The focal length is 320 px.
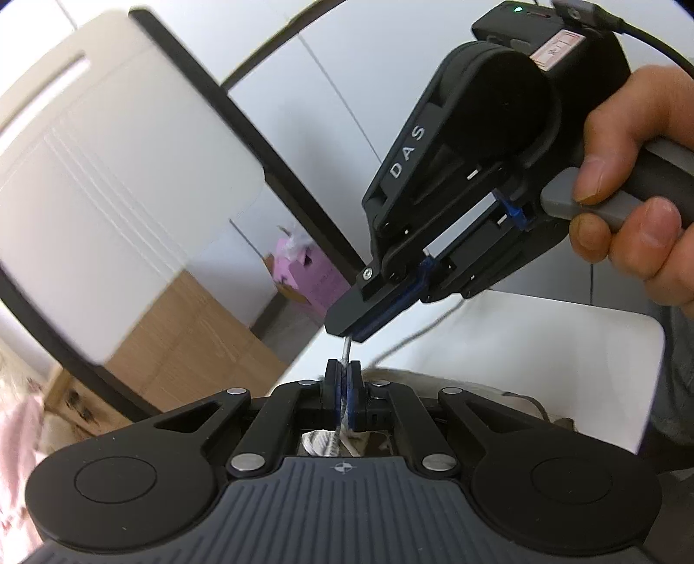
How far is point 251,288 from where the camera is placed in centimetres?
121.0

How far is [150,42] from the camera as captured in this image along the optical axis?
0.789 feet

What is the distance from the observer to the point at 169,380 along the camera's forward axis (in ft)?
1.918

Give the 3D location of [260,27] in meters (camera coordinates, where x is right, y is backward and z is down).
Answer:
(-0.142, -0.412, -0.453)

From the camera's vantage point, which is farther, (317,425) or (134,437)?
(317,425)

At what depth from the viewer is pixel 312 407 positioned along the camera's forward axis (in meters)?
0.097

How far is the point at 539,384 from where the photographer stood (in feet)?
0.749

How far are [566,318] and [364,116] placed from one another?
43.4 centimetres

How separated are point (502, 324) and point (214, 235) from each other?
311 millimetres

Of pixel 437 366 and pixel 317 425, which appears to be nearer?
pixel 317 425

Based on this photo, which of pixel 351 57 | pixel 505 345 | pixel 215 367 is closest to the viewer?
pixel 505 345

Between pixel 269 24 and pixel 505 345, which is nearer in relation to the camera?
pixel 505 345

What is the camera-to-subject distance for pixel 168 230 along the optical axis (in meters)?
0.301

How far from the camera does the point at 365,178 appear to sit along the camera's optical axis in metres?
0.617

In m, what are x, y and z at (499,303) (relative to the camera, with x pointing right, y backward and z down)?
(0.159, -0.303, 0.013)

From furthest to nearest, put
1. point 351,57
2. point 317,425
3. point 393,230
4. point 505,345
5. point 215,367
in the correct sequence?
point 215,367, point 351,57, point 505,345, point 393,230, point 317,425

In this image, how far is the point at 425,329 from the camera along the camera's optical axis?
1.104 ft

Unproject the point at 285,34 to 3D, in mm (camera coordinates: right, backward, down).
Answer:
(-95, -408, -422)

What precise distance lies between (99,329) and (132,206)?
0.132 metres

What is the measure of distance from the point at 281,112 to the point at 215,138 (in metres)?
0.322

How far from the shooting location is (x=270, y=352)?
0.759m

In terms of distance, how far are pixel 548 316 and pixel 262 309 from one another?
111.1 centimetres

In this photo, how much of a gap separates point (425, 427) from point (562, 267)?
573 mm
